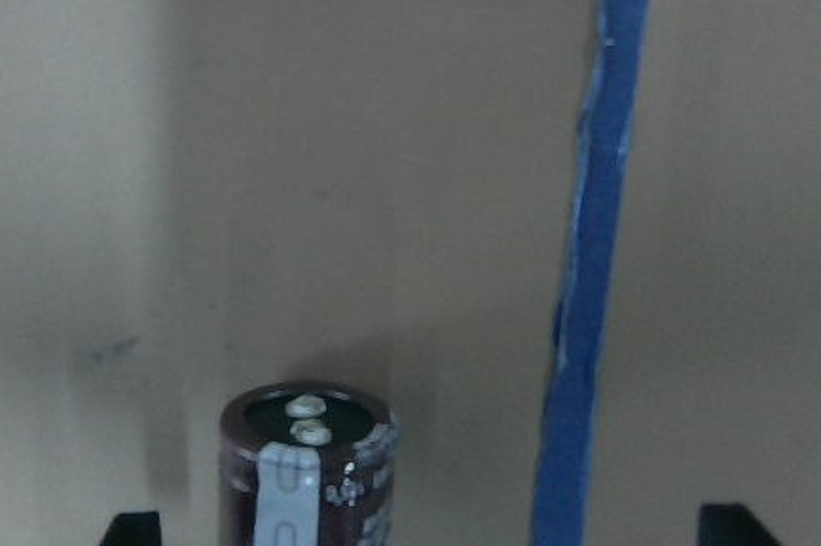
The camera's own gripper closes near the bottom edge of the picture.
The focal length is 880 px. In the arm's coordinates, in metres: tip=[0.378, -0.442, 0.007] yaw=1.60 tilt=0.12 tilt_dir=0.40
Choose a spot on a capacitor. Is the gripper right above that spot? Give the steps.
Capacitor: at (308, 539)
Spot straight below the gripper: (416, 500)
Gap right in the picture ≈ -0.020 m
Gap up in the picture ≈ 0.012 m (measured in the arm's xy plane; from this camera angle, the point appears below the landing spot)
Picture right, in the arm's axes = (cos(yaw), sin(yaw)) = (cos(1.60), sin(1.60)) = (-0.029, 1.000)
Picture up, in the arm's axes = (-sin(yaw), cos(yaw)) = (-1.000, -0.029)
Move = gap right × picture right + gap up × picture up = -0.020 × (-0.029, 1.000) + 0.012 × (-1.000, -0.029) = (-0.011, -0.020) m
Goal = tip + move = (0.378, -0.442) + (-0.011, -0.020) = (0.367, -0.462) m
Length of the move = √((-0.011)² + (-0.020)²) = 0.023 m
Lined up (within 0.02 m)? 0.023 ≥ 0.02, so no
